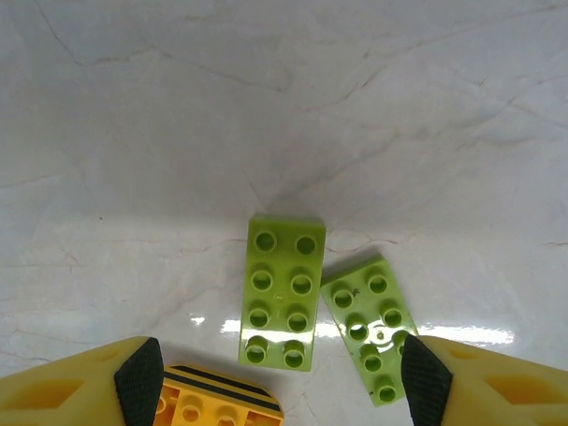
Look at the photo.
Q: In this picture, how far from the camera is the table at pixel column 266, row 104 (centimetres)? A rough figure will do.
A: Close to 16 cm.
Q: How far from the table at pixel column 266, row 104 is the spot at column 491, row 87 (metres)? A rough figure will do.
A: Best guess: 0.10 m.
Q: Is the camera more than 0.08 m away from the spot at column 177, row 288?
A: yes
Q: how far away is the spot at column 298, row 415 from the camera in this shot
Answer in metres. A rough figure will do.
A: I'd estimate 0.18 m.
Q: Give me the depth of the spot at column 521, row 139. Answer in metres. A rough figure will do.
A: Estimated at 0.16 m.
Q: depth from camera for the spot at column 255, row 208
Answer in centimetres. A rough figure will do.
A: Roughly 17 cm from the viewpoint.
